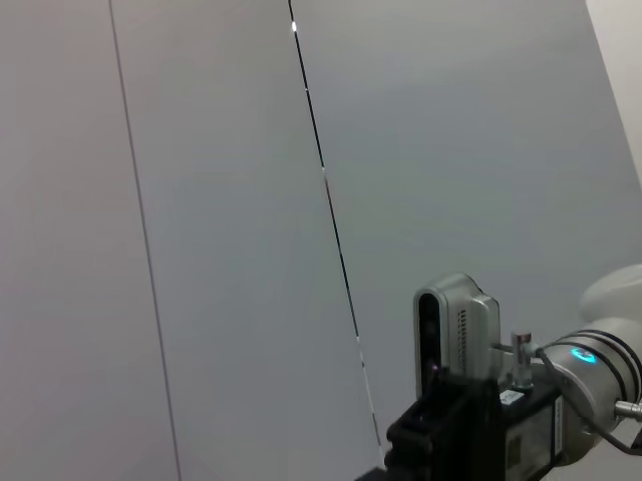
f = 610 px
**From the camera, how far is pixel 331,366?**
That's 0.819 metres.

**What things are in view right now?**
Pale grey panels, a robot arm, a silver camera, a black attachment, a cable

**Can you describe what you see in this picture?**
A robot arm with a silver camera and a black attachment mounted near its end is in front of plain pale grey panels separated by thin seams.

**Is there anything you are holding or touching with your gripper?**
I can't see anything being held or touched by a gripper in this view.

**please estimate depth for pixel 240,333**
I'd estimate 0.655 metres.

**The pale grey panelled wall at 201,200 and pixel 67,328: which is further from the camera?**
The pale grey panelled wall at 201,200 is deeper.

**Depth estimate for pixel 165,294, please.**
Approximately 0.569 metres.

